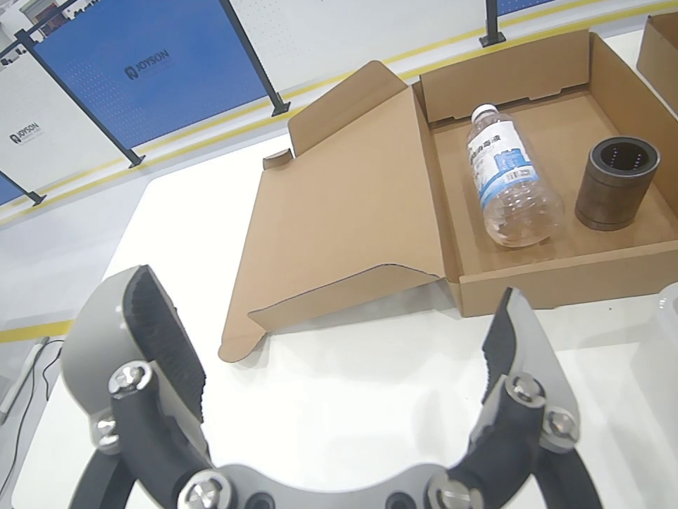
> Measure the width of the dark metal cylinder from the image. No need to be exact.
5 cm
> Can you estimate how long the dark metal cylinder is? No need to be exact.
8 cm
